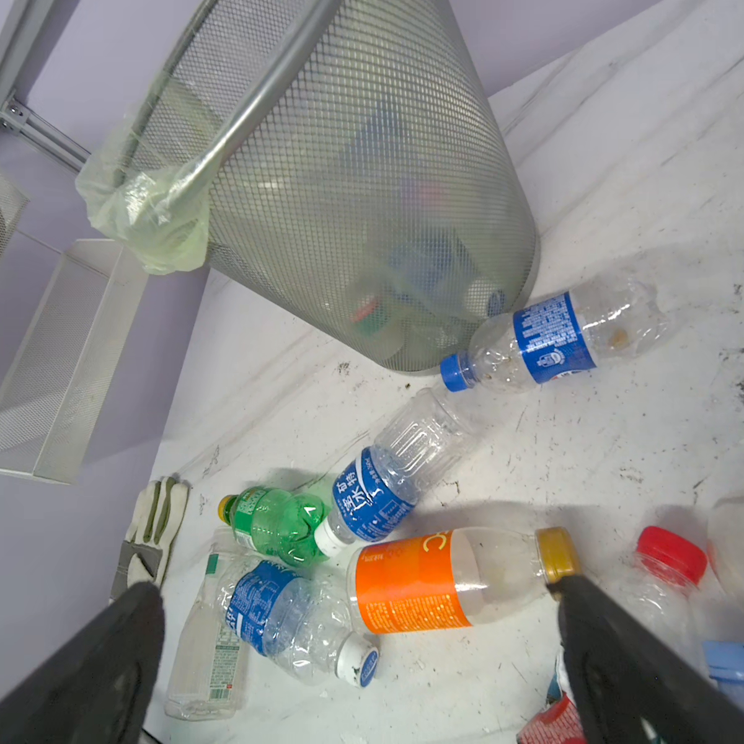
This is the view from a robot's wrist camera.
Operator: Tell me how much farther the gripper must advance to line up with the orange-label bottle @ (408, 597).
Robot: 12.5 cm or so.
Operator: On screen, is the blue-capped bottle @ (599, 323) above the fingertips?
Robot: Yes.
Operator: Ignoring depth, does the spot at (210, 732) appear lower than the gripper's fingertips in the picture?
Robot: Yes.
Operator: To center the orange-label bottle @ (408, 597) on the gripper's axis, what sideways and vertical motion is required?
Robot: Shift 4.0 cm to the right and 17.7 cm down.
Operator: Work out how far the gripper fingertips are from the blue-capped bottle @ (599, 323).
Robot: 26.1 cm from the fingertips.
